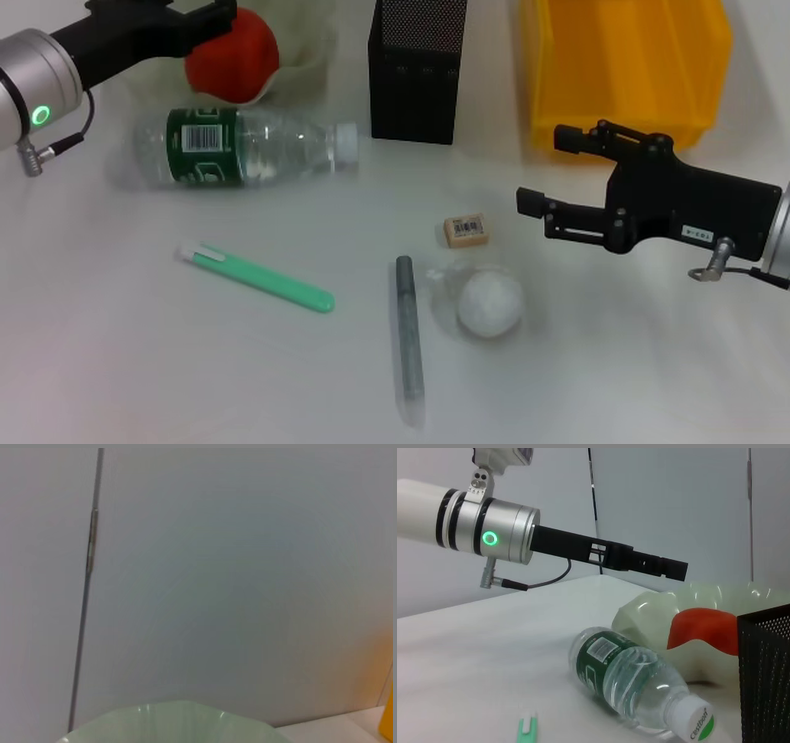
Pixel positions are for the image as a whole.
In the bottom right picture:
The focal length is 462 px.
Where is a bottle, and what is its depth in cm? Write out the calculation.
Location: (628, 678)
Edges: (619, 715), (665, 660)
Span in pixels = √((665 - 619)² + (715 - 660)²) = 72 px
Real span ≈ 6.2 cm
Distance = focal length · real span / span in pixels = 462 · 6.2 / 72 = 39.8 cm
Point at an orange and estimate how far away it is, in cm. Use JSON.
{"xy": [705, 632], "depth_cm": 44.8}
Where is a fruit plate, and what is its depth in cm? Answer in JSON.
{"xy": [640, 613], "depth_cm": 57.2}
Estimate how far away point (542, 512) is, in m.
0.869
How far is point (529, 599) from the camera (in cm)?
81.2
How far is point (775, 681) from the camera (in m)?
0.308
